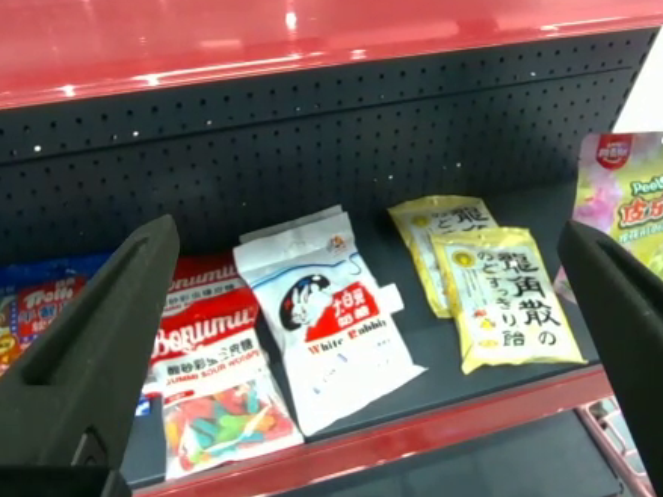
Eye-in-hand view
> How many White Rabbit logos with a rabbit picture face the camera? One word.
One
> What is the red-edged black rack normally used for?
It is normally used to display goods, such as in a shop.
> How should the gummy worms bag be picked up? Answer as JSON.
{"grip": "gentle pinch on the top edge", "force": "light", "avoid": "squashing the candy or tearing the bag"}
> How far does point (524, 301) lie from the point of view of this shot? [metres] Leave out the unit.
0.548
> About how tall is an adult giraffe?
An adult giraffe is roughly 4 to 6 metres tall.
> how about the yellow bag near (502, 293), is it farther than 0.31 m from the camera
Write 1 for yes and 0 for no.
1
